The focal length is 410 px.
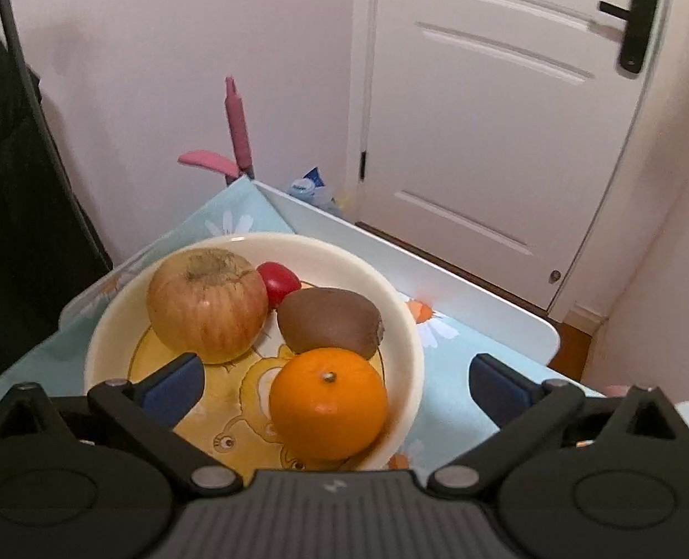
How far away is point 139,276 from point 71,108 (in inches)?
20.18

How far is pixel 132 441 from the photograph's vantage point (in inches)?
2.63

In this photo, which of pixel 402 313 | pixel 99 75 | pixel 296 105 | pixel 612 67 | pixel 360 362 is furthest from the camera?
pixel 296 105

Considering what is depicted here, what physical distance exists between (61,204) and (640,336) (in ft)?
3.798

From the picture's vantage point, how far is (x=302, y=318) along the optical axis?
248 mm

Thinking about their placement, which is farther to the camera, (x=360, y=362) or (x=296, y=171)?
(x=296, y=171)

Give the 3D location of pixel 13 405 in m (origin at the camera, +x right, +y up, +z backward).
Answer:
(-0.072, -0.029, -0.066)

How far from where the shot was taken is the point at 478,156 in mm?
1126

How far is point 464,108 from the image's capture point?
1.058 metres

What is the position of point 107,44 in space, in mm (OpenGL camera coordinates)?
(-404, 400, -539)

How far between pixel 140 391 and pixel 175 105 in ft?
2.627

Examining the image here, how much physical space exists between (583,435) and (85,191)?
0.808 m

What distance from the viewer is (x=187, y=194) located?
2.911ft

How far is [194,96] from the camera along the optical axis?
76.5 cm

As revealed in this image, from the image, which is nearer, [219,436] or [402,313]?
[219,436]

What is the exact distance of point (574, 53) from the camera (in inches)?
30.68

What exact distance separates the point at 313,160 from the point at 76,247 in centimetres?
86.4

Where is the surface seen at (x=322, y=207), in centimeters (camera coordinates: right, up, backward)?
(-5.0, 16.3, -92.2)

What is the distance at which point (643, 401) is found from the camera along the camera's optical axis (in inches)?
2.87

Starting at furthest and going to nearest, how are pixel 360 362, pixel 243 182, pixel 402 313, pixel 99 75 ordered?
pixel 99 75, pixel 243 182, pixel 402 313, pixel 360 362

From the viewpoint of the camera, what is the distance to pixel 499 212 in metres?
1.192

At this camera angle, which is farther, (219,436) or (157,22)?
(157,22)

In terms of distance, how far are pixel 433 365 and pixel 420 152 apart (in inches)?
42.67
